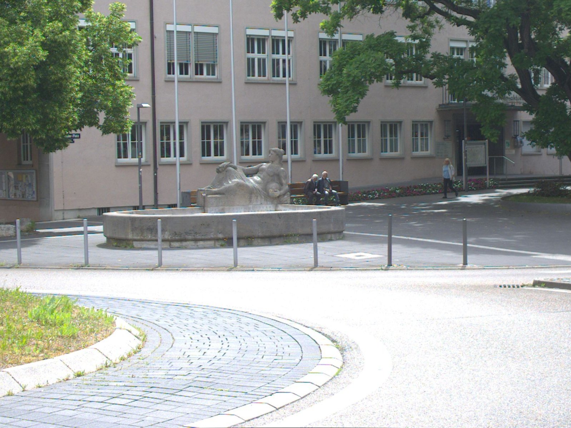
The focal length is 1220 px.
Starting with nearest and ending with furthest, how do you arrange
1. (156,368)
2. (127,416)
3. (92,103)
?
(127,416) → (156,368) → (92,103)

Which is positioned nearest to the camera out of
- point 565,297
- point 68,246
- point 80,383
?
point 80,383

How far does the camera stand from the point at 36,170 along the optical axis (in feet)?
154

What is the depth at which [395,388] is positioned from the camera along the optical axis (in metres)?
9.75

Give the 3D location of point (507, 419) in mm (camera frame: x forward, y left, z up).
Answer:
(8454, -1533, -1414)

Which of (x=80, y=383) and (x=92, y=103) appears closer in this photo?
(x=80, y=383)

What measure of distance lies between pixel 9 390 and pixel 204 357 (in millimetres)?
2643

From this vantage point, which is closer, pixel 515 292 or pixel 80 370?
pixel 80 370

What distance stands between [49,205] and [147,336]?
3470 cm

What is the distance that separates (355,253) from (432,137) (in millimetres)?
30258

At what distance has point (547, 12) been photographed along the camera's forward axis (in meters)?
42.6

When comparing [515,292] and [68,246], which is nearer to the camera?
[515,292]

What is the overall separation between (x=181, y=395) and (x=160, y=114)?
126 feet

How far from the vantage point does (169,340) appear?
1266cm

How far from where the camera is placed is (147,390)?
925 centimetres

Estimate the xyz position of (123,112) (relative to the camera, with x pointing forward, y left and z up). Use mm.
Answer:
(36850, 4875, 3054)

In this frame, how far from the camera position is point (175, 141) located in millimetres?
47775

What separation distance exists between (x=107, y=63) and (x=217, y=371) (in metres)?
28.1

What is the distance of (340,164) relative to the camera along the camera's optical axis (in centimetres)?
5252

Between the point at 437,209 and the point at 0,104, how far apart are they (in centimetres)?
1645

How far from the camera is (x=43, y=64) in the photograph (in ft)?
103

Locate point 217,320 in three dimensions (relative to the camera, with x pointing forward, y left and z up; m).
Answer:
(14.77, 0.82, -1.28)

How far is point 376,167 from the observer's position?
53804 millimetres
